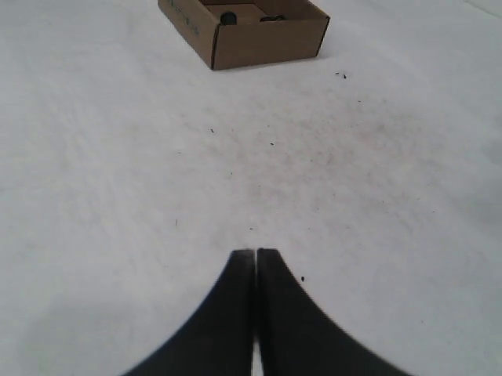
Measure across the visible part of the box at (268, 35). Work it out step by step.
True span ≈ 17.3 cm
Edge pixels: (180, 35), (325, 35)
Span in pixels = 325 - 180 = 145 px
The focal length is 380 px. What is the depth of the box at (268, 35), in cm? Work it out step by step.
Depth = focal length · true span / span in pixels = 380 · 17.3 / 145 = 45.3 cm
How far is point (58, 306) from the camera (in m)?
0.215
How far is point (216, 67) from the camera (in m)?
0.420
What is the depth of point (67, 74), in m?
0.364
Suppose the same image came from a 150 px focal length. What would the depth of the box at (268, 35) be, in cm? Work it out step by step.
Depth = focal length · true span / span in pixels = 150 · 17.3 / 145 = 17.9 cm
